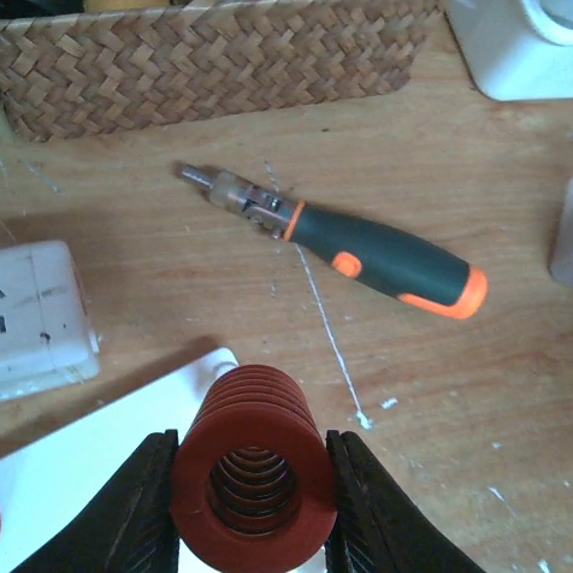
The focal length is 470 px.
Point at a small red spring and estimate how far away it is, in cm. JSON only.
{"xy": [254, 503], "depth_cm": 8.8}
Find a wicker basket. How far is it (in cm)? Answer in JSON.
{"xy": [86, 74], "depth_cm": 23.8}
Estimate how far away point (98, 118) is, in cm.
26.9
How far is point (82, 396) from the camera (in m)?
0.238
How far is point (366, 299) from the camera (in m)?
0.287
